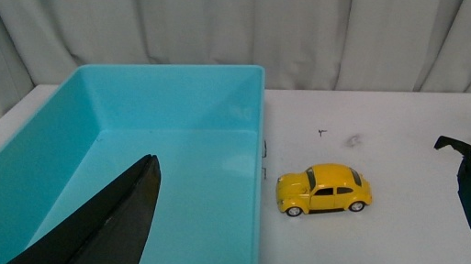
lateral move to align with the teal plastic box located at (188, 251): 8.7 cm to the left
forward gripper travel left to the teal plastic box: 14.7 cm
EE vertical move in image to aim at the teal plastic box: down
